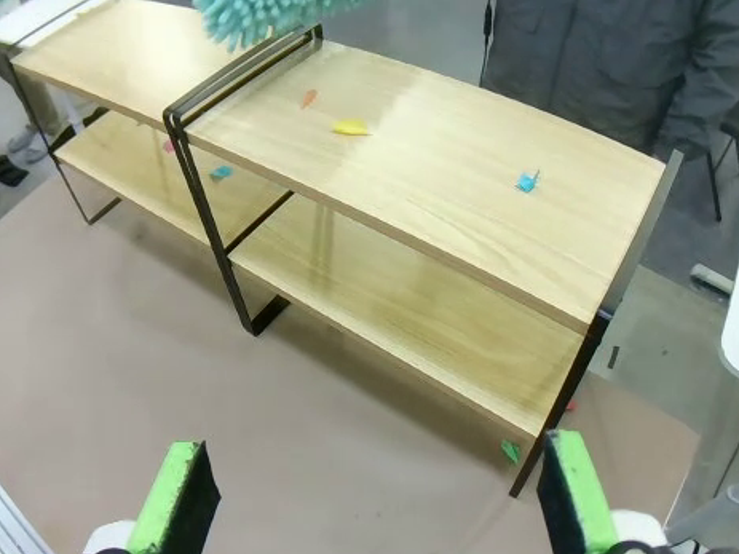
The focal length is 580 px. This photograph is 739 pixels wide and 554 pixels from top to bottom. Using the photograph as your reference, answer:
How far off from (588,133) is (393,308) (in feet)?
0.857

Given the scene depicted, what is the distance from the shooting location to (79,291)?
836 millimetres

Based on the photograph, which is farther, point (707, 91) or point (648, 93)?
point (648, 93)

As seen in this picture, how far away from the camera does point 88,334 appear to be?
0.783 m

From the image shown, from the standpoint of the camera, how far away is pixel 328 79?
21.73 inches

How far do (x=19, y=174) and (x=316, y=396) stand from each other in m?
2.528

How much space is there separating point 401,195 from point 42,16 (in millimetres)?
1894

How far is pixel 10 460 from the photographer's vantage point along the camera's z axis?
65.6cm

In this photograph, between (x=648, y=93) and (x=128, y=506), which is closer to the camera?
(x=128, y=506)

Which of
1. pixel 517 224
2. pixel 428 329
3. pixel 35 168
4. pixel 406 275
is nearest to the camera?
pixel 517 224

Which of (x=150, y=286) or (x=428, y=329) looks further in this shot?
(x=150, y=286)

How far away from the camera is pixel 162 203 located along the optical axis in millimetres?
710

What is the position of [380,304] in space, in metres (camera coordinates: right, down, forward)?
(0.012, 0.028, 0.597)

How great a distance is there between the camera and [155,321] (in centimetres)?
79.2

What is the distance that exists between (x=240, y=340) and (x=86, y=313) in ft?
0.858

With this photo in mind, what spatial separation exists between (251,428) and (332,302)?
8.27 inches

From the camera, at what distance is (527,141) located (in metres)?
0.479

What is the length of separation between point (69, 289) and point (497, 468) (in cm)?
69.6

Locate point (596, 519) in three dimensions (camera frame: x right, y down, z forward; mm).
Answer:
(43, 46, 97)

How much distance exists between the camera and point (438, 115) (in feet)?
1.654

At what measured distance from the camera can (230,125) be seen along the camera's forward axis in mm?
507

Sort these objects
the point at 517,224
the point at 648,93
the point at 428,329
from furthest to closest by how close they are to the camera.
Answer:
1. the point at 648,93
2. the point at 428,329
3. the point at 517,224

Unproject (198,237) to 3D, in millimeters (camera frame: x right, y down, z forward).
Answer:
(-204, -49, 667)
